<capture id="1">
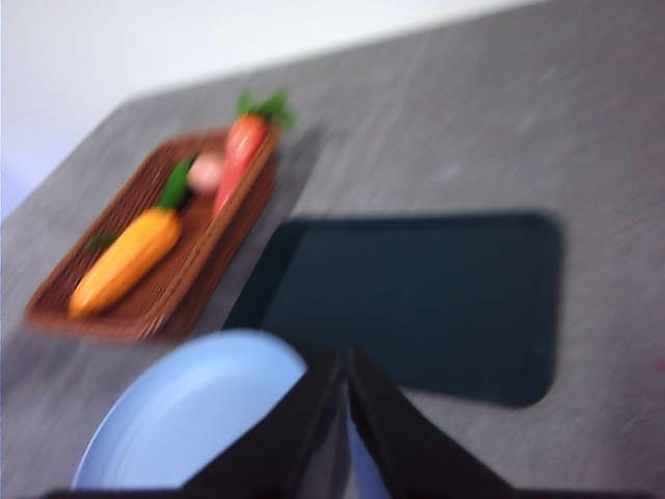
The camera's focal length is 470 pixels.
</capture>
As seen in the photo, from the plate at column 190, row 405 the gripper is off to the right.
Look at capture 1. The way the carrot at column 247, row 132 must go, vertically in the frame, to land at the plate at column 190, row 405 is down.
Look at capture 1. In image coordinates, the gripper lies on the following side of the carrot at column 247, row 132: right.
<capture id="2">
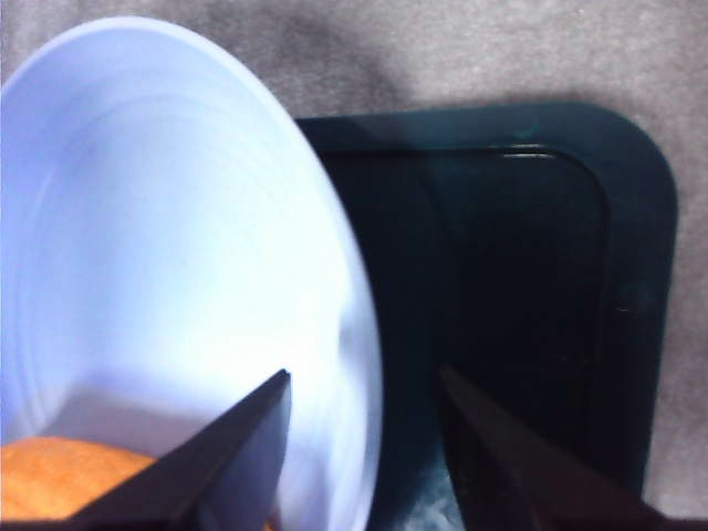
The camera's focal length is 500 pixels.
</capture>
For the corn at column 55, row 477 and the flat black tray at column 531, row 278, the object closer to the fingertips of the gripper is the flat black tray.
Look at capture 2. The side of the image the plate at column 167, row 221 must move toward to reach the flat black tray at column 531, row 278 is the right.
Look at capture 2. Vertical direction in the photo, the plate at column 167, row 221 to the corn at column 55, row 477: down.
